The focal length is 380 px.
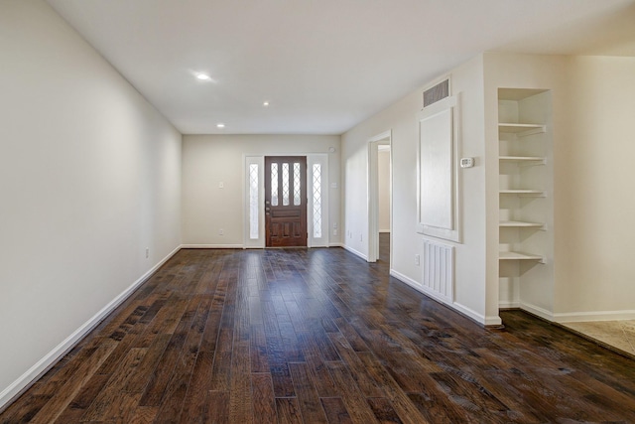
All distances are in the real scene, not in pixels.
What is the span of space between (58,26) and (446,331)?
12.4 feet

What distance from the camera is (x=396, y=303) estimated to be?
4043 mm

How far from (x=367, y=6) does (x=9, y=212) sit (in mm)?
2537

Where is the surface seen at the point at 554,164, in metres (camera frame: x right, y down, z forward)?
(2.17, -0.44, 3.46)

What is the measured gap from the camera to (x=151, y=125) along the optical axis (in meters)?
5.42

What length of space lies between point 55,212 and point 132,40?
1.55m

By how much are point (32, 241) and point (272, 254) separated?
203 inches

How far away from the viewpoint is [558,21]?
2.79 metres

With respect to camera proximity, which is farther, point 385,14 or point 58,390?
point 385,14

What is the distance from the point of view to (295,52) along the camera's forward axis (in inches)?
135

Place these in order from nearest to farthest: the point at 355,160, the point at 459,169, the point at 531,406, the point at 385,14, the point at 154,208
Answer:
the point at 531,406, the point at 385,14, the point at 459,169, the point at 154,208, the point at 355,160

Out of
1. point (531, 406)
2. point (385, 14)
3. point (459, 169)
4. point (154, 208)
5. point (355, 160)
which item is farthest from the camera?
point (355, 160)

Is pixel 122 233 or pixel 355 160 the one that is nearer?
pixel 122 233

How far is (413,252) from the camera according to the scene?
483cm

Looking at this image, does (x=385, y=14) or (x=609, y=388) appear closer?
(x=609, y=388)

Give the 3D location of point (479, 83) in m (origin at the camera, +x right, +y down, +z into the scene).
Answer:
(1.48, -1.17, 3.45)

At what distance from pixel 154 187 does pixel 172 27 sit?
10.4 ft

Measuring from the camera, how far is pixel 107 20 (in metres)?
2.78

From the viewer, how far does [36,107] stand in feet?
7.82

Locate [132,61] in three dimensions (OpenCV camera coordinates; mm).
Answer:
(-1788, -1457, 3650)

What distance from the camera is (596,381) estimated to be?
2.31 meters

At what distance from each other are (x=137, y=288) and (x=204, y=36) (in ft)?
10.2

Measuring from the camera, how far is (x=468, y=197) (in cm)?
362
